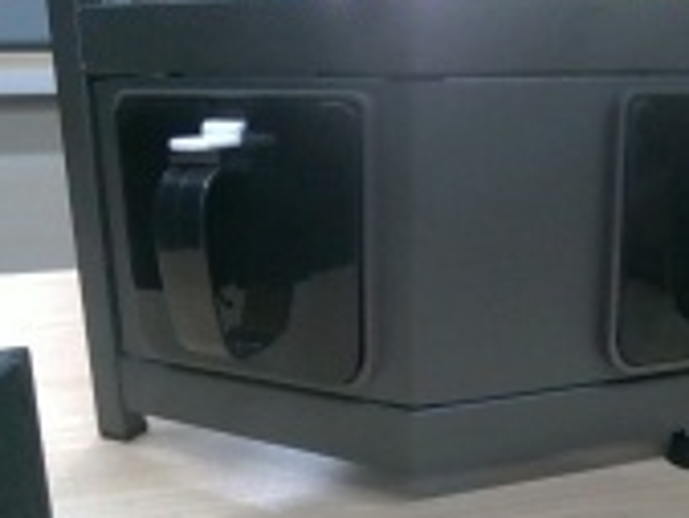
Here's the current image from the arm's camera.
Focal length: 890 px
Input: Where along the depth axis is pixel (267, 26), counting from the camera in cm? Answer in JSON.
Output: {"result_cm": 23.3}
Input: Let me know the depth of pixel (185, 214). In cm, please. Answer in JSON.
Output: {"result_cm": 22.1}
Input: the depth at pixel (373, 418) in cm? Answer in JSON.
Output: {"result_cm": 24.6}
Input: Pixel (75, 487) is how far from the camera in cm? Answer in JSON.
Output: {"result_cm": 26.4}
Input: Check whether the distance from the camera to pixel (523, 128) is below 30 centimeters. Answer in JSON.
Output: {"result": true}
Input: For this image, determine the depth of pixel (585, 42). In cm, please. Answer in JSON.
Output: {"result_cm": 23.4}
